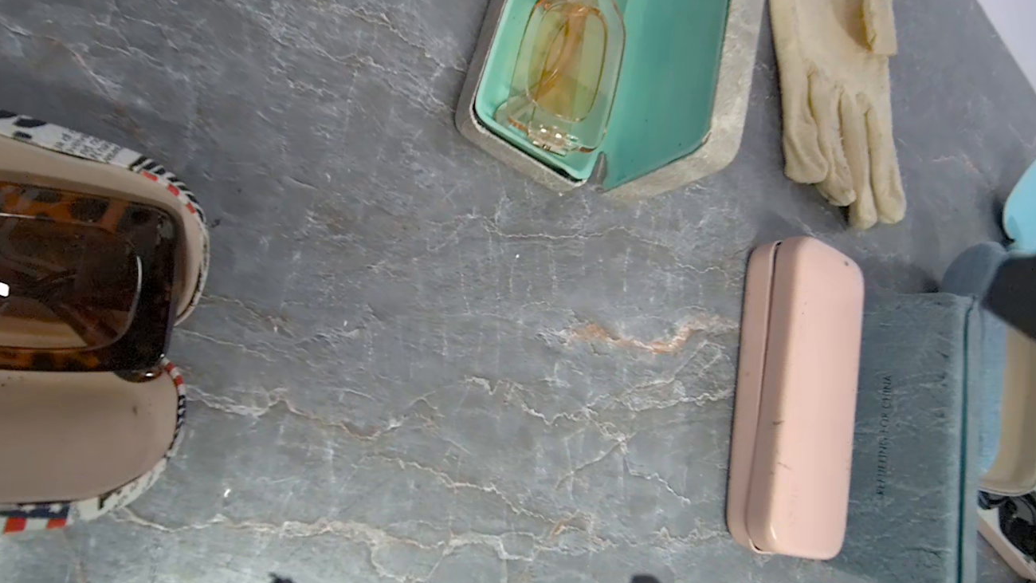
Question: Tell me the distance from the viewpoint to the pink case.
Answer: Depth: 29.2 cm.

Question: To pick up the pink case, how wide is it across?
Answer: roughly 6.9 cm

